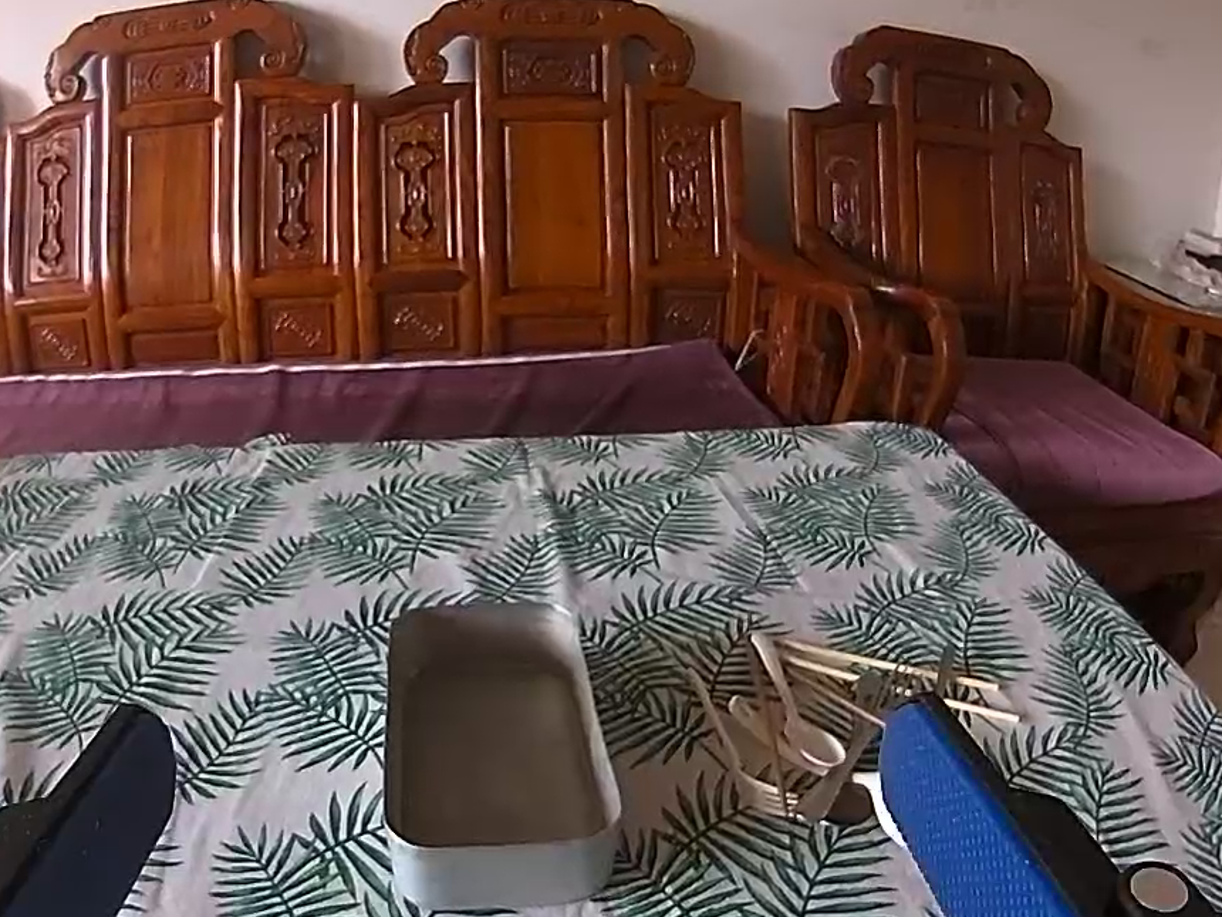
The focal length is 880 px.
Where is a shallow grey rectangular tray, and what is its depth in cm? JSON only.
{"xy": [500, 781], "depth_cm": 50.3}
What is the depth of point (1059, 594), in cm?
66.7
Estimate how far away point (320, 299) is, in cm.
151.1
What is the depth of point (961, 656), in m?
0.60
